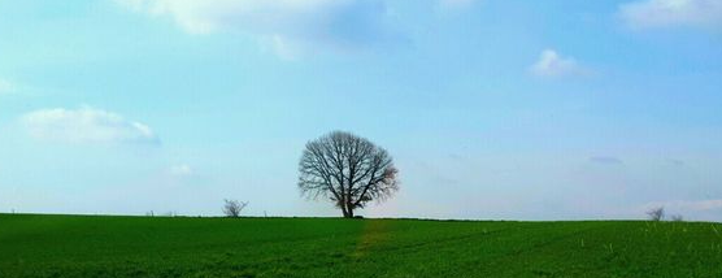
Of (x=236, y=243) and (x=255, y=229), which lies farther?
(x=255, y=229)

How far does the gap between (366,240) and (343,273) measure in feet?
60.2

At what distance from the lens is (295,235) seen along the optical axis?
55.7 m

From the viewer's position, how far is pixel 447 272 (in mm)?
29652

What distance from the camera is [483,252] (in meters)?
36.5

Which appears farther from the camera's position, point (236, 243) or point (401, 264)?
point (236, 243)

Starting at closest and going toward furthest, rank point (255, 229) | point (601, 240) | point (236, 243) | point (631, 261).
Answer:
point (631, 261) → point (601, 240) → point (236, 243) → point (255, 229)

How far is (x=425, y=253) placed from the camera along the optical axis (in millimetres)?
37122

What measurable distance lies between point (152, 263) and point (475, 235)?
21.5 m

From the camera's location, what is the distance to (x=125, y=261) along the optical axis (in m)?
35.7

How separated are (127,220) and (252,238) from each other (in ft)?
65.7

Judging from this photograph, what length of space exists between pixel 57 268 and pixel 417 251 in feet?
55.1

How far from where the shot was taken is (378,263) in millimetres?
33537

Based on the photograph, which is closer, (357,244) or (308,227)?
(357,244)

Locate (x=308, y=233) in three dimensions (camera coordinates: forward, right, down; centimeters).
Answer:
(5804, -393, 705)

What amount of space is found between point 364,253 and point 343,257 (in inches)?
94.9

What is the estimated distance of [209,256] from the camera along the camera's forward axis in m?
38.6

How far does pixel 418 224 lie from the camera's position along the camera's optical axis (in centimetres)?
6892

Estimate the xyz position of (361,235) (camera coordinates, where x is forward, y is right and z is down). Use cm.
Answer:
(5360, 5, 670)

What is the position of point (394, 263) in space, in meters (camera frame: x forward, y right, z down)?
(33.46, 1.43, 5.36)

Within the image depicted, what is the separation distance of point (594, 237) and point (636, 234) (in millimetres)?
2741

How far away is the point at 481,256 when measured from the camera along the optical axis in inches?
1368

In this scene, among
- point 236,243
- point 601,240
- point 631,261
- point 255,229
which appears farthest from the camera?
point 255,229
